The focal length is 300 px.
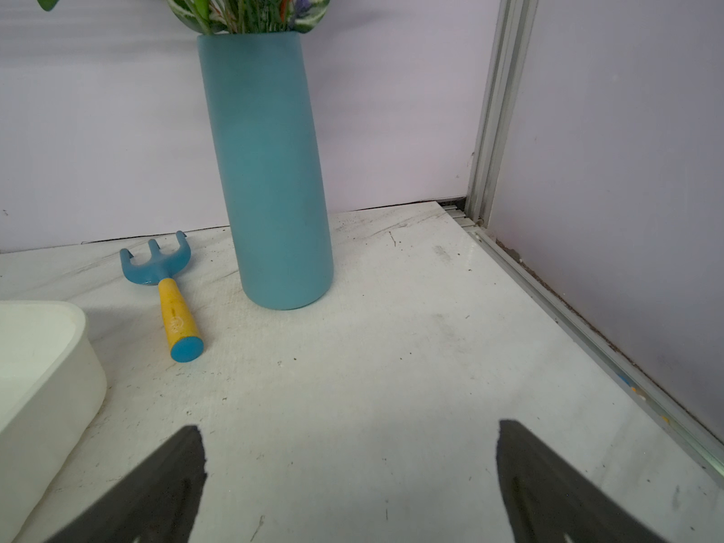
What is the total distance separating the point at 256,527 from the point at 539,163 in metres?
0.447

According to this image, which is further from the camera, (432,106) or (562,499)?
(432,106)

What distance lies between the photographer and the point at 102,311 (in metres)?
0.301

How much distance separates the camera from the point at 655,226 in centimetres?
28.5

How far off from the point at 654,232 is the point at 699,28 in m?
0.146

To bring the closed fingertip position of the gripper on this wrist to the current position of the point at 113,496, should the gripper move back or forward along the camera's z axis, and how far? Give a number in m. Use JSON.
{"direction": "back", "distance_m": 0.031}

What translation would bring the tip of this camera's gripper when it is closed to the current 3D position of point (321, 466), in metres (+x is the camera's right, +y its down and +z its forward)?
(-0.022, 0.068, 0.101)

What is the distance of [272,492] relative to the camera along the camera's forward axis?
185mm

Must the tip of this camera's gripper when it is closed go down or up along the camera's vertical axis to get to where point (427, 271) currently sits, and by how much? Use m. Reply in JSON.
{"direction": "up", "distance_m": 0.050}

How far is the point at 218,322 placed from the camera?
0.293m

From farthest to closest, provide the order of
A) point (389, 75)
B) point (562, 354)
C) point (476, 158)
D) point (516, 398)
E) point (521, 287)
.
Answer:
point (476, 158) > point (389, 75) > point (521, 287) > point (562, 354) > point (516, 398)

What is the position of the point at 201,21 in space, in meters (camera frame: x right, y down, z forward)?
(-0.111, -0.161, 0.201)

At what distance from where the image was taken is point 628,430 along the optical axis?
221 millimetres

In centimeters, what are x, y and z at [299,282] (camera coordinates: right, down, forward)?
(-6.0, 0.9, 28.5)

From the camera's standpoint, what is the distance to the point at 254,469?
0.194 meters

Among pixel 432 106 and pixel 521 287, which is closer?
pixel 521 287

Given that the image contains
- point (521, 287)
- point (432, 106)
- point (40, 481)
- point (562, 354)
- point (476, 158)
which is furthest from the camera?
point (476, 158)

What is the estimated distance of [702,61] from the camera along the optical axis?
9.38 inches

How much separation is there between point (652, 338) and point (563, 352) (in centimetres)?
10.5

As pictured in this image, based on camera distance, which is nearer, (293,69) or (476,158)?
(293,69)

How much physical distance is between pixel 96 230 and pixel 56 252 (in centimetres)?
5.7

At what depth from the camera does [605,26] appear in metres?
0.297

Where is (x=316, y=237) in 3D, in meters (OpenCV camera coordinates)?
(-0.042, -0.030, 0.280)

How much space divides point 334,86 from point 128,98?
0.786 ft

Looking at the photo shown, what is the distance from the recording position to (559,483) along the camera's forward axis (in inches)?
2.81

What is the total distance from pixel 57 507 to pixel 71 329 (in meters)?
0.106

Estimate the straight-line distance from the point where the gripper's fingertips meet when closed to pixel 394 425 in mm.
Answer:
136
